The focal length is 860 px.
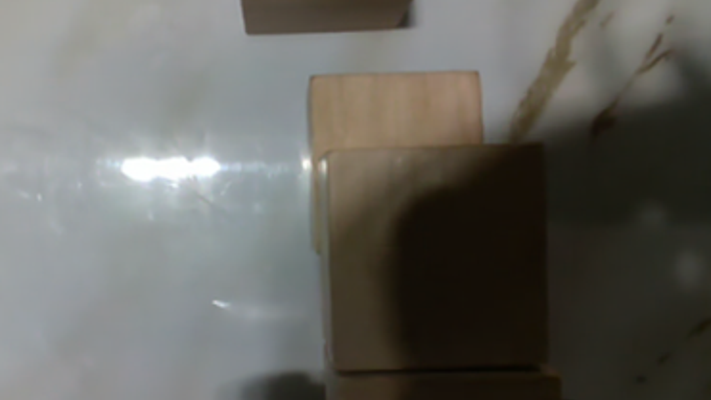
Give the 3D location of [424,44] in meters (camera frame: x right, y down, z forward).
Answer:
(0.023, -0.052, 0.294)

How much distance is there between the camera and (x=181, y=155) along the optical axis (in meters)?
0.285

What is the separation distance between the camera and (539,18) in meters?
0.298

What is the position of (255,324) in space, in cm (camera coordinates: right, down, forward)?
(-3.3, 4.2, 28.6)

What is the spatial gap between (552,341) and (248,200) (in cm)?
11.3

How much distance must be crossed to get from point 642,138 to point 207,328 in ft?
0.521

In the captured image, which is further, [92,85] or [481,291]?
[92,85]

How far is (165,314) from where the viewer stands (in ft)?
0.929

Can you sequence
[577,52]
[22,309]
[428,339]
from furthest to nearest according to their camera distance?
[577,52] → [22,309] → [428,339]

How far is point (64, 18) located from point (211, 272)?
3.83 inches

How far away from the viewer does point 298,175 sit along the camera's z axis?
28.9 cm

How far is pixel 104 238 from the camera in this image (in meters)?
0.282

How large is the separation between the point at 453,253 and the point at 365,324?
0.026 m

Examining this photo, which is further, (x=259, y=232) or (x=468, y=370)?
(x=259, y=232)

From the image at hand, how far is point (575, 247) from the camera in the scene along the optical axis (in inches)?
11.69

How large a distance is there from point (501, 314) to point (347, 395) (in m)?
0.039

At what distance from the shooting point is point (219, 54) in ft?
0.942

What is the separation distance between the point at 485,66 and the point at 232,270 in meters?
0.109

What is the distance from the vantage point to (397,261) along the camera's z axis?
0.656 ft

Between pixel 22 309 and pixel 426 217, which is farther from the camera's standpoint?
pixel 22 309

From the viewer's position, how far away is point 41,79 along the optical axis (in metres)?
0.281

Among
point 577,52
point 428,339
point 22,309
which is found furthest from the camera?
point 577,52

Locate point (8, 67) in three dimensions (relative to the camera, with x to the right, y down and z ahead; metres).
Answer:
(-0.114, -0.044, 0.280)
